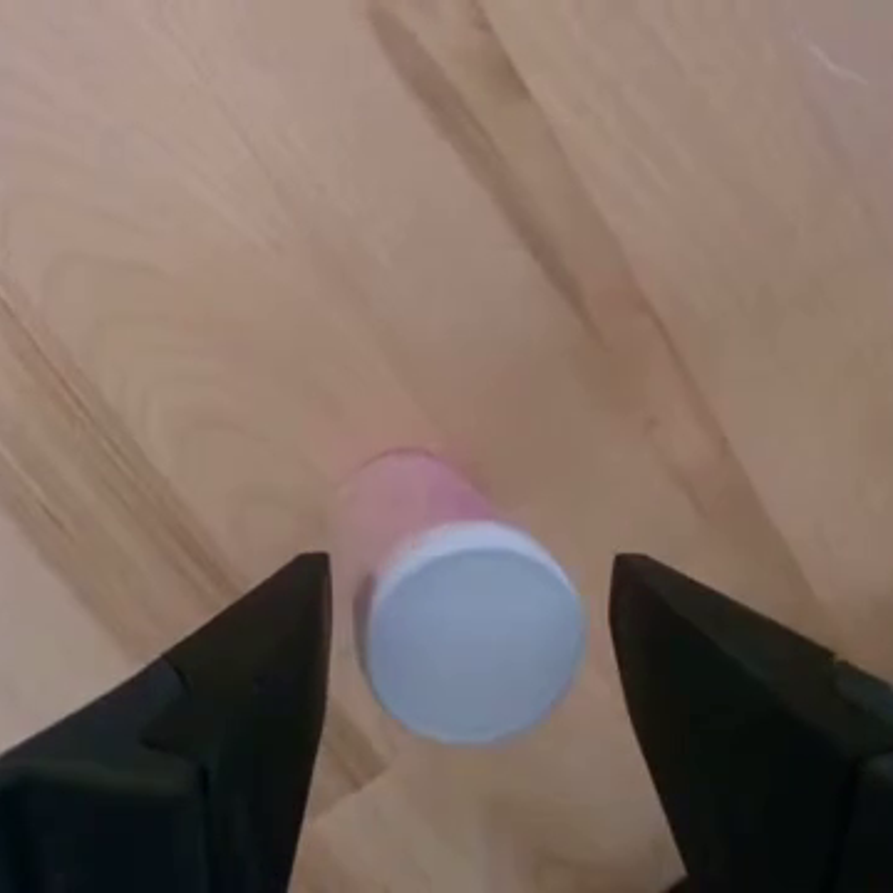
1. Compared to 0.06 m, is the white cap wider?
nope
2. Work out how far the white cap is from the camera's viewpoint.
0.09 m
